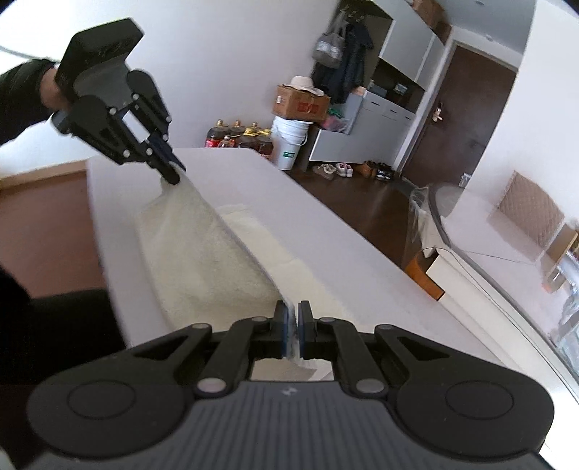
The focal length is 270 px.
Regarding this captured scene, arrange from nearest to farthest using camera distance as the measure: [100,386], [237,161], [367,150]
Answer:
[100,386], [237,161], [367,150]

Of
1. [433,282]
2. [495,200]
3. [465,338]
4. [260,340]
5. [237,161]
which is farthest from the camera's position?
[495,200]

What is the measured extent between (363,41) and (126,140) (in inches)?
99.58

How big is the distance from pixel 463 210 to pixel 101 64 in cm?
69.7

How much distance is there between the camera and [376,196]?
99.32 inches

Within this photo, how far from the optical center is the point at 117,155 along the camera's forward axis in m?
0.210

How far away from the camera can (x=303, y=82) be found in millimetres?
1888

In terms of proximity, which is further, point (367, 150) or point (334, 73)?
point (367, 150)

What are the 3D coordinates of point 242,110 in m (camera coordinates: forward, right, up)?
(1.947, -0.371, 1.074)

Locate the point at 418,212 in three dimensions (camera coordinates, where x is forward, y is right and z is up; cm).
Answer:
(48.1, 25.3, 6.4)

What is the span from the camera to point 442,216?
42.9 cm

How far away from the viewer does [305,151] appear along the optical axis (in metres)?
2.299

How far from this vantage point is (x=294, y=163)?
2390 mm

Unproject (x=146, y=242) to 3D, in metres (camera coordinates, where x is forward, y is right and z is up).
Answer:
(0.284, -0.168, 0.003)

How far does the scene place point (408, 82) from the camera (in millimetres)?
2634

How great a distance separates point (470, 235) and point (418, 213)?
0.115 meters

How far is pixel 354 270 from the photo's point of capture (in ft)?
1.254

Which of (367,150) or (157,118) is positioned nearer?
(157,118)

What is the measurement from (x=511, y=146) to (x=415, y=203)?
4.644 ft

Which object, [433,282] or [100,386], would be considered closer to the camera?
[100,386]

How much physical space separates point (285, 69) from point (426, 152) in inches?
84.55

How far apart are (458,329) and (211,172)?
51.0 centimetres

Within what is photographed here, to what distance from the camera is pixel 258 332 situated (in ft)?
0.323
